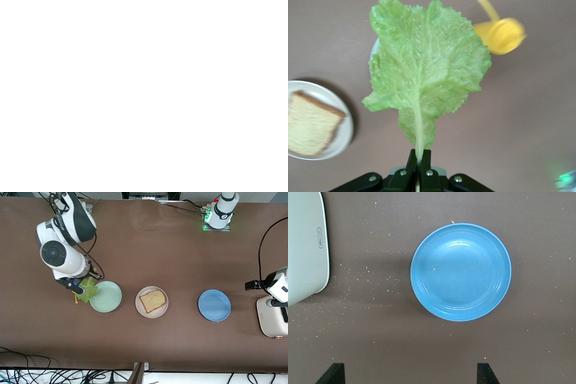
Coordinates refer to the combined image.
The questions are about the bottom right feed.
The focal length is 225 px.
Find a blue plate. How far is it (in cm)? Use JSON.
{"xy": [461, 272], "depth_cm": 46.0}
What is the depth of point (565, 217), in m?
0.436
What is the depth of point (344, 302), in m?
0.486
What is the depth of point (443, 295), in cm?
47.2
